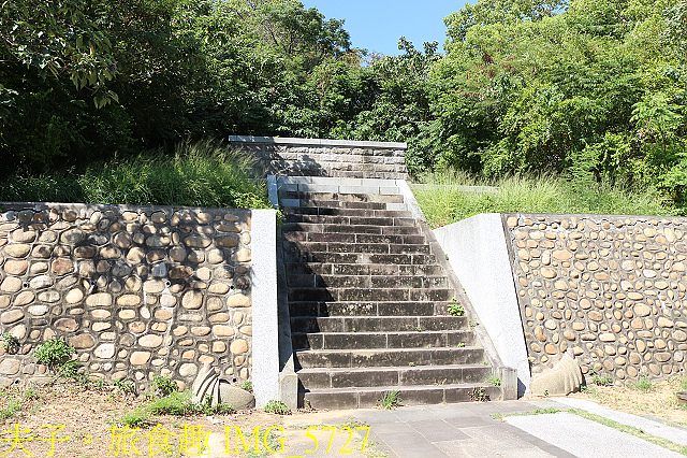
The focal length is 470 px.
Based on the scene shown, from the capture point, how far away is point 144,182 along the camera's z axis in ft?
18.7

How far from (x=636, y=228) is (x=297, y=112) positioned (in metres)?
8.15

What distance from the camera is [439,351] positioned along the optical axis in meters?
5.53

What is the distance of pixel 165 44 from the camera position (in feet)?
23.0

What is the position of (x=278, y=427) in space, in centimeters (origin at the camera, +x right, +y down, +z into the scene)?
(-58, 176, 421)

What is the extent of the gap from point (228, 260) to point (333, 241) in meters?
2.29

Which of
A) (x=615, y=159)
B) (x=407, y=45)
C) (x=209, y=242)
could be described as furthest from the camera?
(x=407, y=45)

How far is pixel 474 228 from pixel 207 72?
17.7 ft

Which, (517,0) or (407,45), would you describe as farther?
(517,0)

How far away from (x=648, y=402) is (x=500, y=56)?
1022 centimetres

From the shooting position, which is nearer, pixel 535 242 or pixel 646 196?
pixel 535 242

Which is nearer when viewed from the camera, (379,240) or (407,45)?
(379,240)

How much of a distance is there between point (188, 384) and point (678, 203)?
8.69 meters

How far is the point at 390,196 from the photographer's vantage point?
9.30m

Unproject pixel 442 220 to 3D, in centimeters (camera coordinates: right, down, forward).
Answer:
(165, -13, 789)

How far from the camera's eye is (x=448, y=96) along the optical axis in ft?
38.3

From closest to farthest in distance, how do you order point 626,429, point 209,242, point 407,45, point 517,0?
point 626,429 < point 209,242 < point 407,45 < point 517,0

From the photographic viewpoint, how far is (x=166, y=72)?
8227 mm

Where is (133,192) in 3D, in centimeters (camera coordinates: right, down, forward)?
(-249, -43, 561)

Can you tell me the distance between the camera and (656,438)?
4.04m

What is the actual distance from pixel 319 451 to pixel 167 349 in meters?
2.14

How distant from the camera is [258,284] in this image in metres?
5.28

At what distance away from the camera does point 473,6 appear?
24.4 metres
